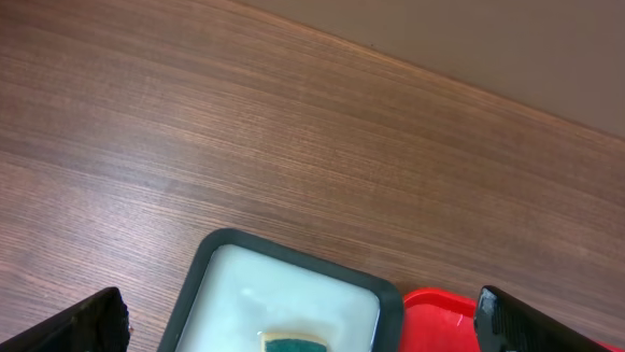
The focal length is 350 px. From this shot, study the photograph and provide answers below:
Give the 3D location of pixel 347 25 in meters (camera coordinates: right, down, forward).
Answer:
(0.043, -0.185, 0.432)

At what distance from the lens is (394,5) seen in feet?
1.279

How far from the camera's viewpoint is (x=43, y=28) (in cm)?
39.0

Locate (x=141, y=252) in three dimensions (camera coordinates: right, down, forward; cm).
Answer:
(-16.3, 7.3, 32.4)

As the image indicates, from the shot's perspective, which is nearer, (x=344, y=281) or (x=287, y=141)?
(x=344, y=281)

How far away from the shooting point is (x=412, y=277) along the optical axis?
35.7 centimetres

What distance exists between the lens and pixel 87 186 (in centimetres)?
33.7

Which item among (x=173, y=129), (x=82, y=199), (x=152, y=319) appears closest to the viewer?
(x=152, y=319)

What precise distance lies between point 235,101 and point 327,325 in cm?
25.6

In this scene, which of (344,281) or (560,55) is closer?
(344,281)

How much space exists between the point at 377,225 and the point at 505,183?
0.553 feet

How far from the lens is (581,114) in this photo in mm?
451

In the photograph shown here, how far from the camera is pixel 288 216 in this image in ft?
1.178

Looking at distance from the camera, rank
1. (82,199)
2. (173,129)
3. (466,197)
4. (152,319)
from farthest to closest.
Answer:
(466,197) > (173,129) > (82,199) > (152,319)

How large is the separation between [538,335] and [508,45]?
0.404 m

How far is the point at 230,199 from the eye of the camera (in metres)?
0.355

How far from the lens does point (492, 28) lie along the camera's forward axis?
38.0cm

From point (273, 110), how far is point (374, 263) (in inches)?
7.90

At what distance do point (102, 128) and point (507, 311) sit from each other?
39.3cm

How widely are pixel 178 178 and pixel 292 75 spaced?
17.8 centimetres

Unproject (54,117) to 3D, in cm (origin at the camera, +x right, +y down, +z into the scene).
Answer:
(-27.0, -6.1, 35.5)

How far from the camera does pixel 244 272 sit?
328 mm
